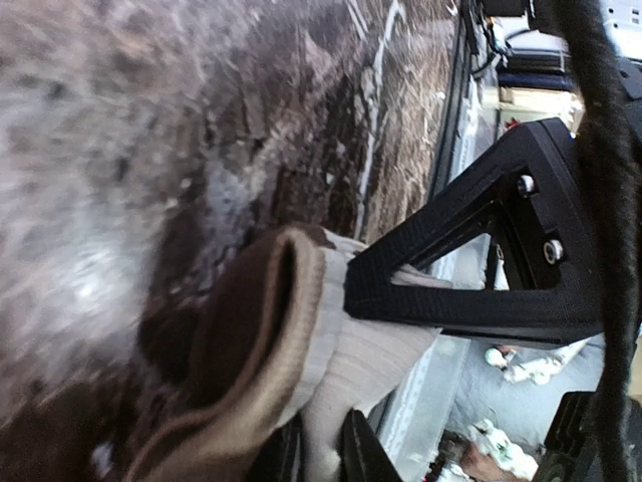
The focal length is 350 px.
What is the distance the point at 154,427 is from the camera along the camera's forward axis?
0.06m

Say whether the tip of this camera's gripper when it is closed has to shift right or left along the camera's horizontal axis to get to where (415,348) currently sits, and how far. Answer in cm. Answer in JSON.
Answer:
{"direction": "right", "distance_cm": 2.8}

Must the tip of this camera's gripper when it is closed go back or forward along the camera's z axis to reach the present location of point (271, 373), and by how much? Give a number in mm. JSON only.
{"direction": "back", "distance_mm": 21}

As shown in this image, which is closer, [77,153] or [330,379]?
[77,153]

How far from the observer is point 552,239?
0.08 m

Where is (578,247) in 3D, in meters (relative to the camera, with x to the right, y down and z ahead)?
(0.069, 0.001, 0.072)

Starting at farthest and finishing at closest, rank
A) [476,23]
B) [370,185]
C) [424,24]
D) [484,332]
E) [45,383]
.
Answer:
[476,23] → [424,24] → [370,185] → [484,332] → [45,383]

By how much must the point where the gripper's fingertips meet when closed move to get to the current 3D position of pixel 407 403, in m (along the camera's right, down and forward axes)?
(0.068, 0.067, 0.139)

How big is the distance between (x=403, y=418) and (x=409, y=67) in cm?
23.3

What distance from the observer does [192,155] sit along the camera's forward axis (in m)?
0.06

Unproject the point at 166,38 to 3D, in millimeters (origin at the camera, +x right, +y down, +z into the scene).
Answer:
(-27, -37, 52)

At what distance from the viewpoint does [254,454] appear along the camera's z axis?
6.6 centimetres

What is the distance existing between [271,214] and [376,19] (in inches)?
3.91

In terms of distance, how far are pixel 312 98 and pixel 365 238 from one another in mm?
61

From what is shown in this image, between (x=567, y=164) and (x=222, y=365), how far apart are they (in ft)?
0.34

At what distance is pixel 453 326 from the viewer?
0.276 ft

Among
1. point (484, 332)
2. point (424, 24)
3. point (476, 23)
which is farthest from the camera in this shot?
point (476, 23)

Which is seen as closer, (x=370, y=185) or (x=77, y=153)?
(x=77, y=153)

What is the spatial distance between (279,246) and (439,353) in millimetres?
286

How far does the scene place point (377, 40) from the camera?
123 mm

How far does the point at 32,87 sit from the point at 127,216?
0.088 ft

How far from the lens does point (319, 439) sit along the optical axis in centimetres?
7.6

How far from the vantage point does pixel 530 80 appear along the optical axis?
0.58m

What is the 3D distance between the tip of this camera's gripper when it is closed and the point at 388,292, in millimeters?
42

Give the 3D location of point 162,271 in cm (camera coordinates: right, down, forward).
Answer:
(-2.8, 0.5, 6.0)

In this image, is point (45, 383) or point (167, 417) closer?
point (45, 383)

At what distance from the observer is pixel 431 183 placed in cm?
21.1
